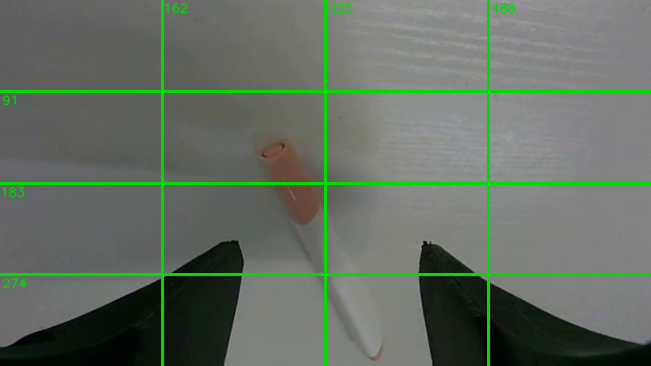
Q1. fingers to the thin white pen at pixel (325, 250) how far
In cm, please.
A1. Approximately 4.3cm

